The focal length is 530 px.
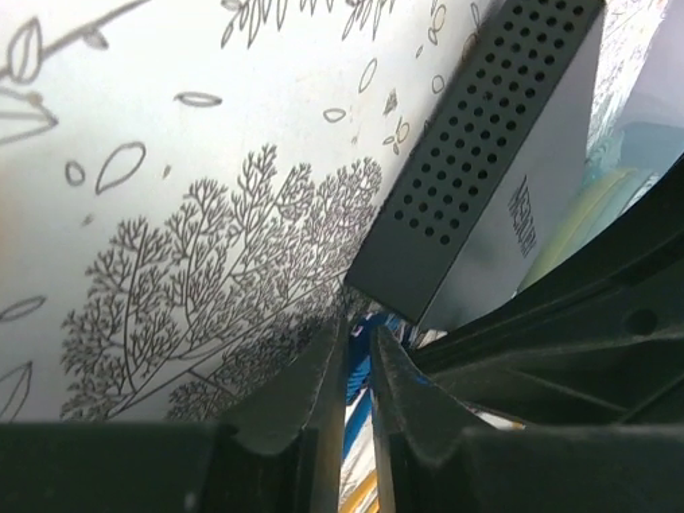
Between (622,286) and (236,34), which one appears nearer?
(236,34)

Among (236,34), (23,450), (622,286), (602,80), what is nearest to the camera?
(23,450)

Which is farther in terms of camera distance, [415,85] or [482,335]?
[482,335]

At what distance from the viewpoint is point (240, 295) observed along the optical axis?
0.109 m

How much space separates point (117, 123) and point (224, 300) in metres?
0.046

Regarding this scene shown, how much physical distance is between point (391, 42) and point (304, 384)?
7.3cm

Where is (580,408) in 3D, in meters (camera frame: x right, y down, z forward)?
(0.088, 0.056, 0.189)

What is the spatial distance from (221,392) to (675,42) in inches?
26.37

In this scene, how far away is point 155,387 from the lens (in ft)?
0.325

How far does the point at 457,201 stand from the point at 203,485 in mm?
119

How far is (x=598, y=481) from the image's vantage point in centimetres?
3.0

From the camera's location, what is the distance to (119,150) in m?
0.070

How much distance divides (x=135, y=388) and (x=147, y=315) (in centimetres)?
1.5

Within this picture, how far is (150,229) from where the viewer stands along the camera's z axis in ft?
0.265

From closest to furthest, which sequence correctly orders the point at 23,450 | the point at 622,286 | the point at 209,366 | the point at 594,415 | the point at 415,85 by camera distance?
the point at 23,450, the point at 209,366, the point at 415,85, the point at 622,286, the point at 594,415

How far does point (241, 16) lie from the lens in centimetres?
7.7

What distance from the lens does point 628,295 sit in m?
0.157

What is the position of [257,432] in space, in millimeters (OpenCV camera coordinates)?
(-12, 24, 72)

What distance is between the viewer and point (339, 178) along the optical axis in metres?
0.121

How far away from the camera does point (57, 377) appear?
0.256 feet

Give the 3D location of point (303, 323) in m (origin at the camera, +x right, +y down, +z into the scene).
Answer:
(-0.010, 0.018, 0.141)

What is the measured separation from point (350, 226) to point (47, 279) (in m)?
0.080

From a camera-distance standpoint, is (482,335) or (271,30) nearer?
(271,30)
